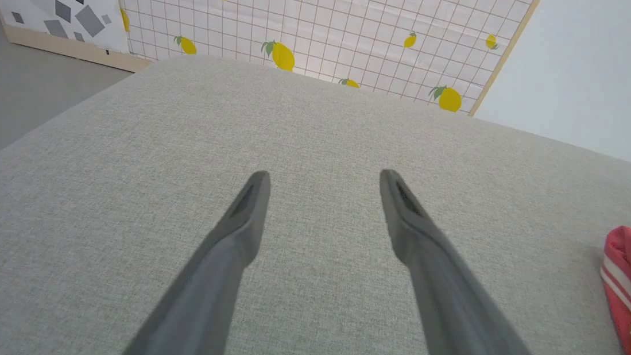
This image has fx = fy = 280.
(1) Which is further into the scene, the spot at pixel <15, 64> or the spot at pixel <433, 161>?
Solution: The spot at pixel <15, 64> is further.
(2) 200 mm — is the spot at pixel <544, 142> closer than that to the camera? (Y/N)
Solution: N.
(3) How far is the spot at pixel <329, 201> from where the picture was taken?
Solution: That's 239 mm.
